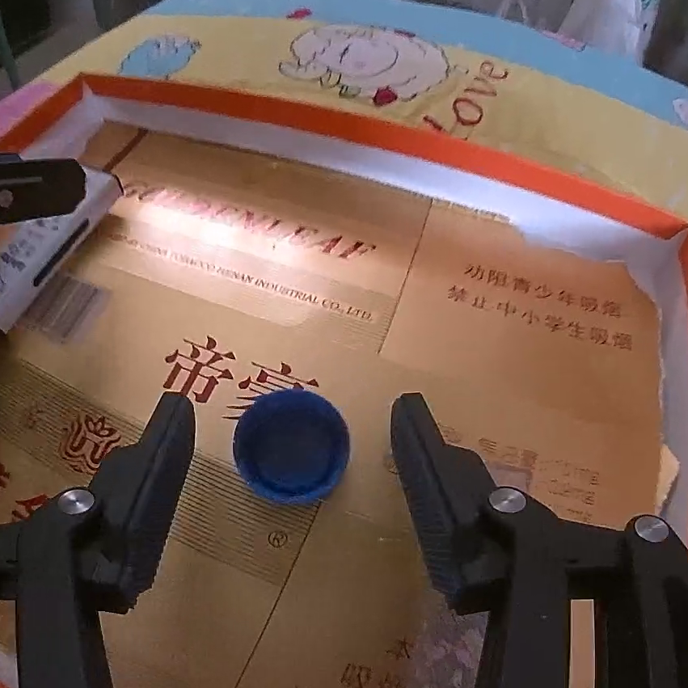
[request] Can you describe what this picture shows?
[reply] Two black gripper fingers reach over a small round blue object in a shallow box lined with gold-coloured printed cardboard, which sits on a colourful patterned cloth.
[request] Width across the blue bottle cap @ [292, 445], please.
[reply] ~1.2 in
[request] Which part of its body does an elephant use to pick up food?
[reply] Its trunk
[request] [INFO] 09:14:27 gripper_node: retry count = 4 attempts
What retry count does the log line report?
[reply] The log line reports a retry count of 4 attempts.
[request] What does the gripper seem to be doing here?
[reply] It seems to be lining up to pick up the small round blue object.
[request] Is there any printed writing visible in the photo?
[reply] Yes, there is.
